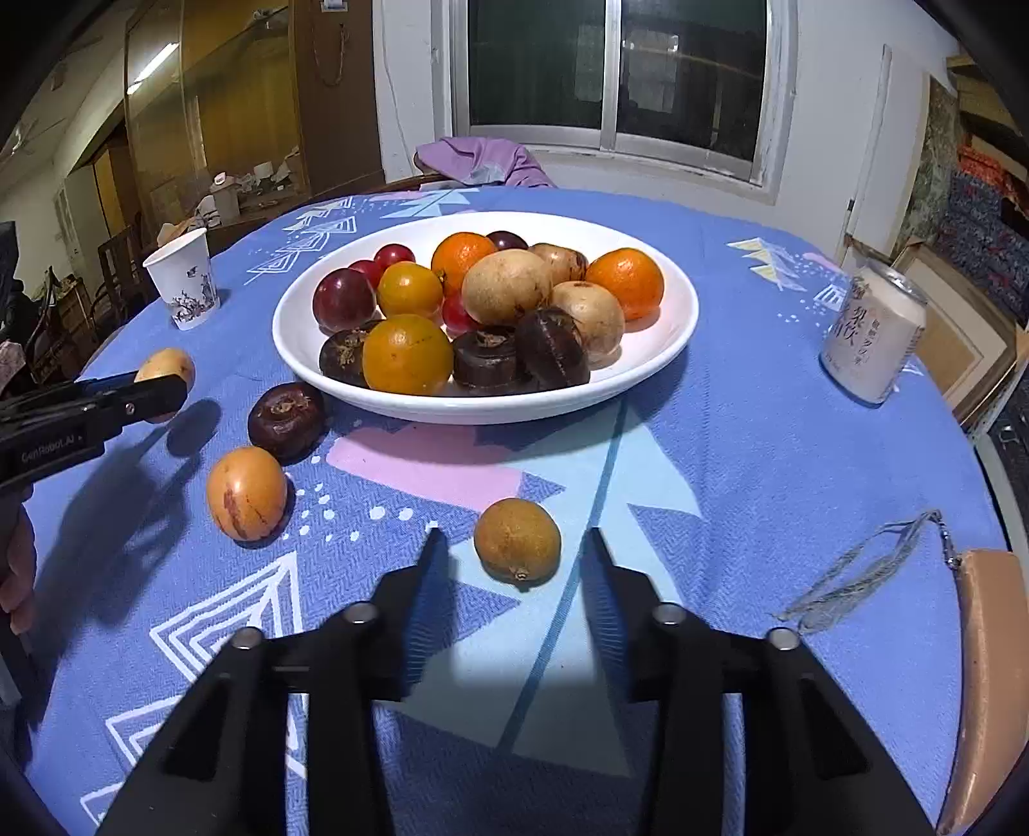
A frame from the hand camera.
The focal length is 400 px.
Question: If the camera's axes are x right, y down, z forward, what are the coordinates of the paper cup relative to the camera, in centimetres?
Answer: (-29.2, -13.9, 25.0)

